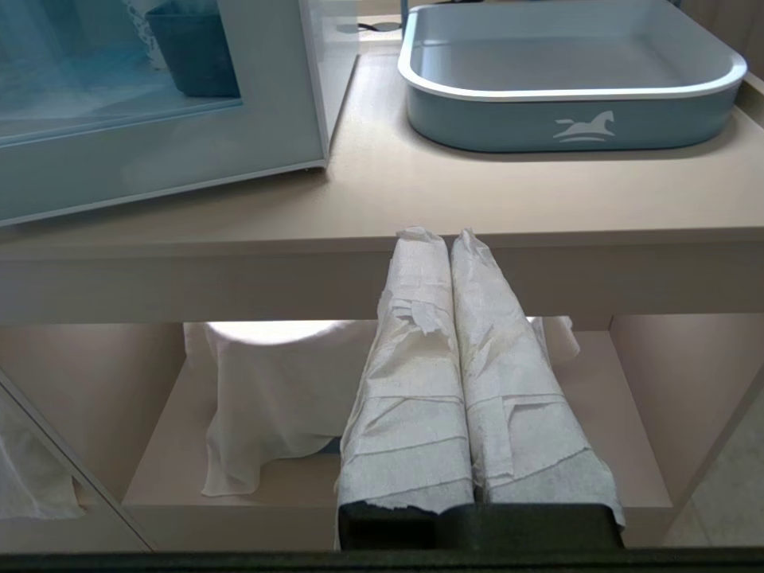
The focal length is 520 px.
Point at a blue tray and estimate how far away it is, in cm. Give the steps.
Pixel: (568, 118)
Opposite edges: (404, 80), (747, 71)
Span in pixels = √((747 − 404)² + (80 − 71)²) = 343 px
True span ≈ 32.6 cm
Distance = focal length × true span / span in pixels = 520 × 32.6 / 343 = 49.4 cm
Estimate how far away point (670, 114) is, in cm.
47.5
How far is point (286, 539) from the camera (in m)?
0.828
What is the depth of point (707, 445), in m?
0.649
